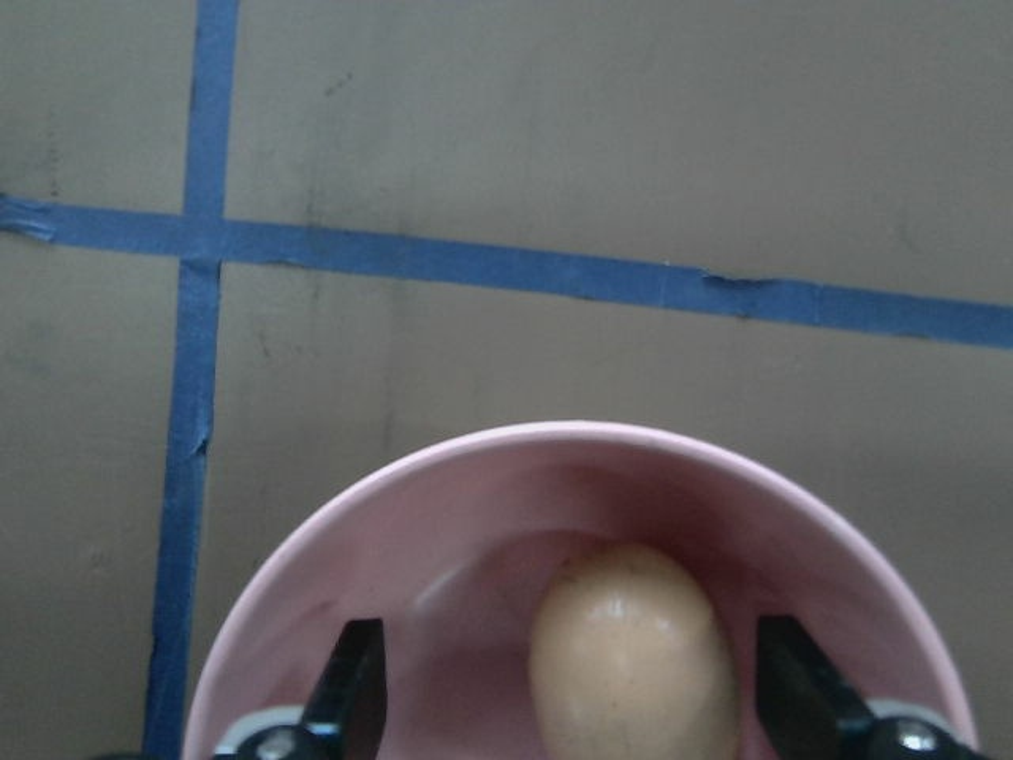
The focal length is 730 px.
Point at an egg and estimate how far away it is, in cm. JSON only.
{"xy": [630, 668], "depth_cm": 13.8}
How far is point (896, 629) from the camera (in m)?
0.12
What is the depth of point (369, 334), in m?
0.18
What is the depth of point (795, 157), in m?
0.17
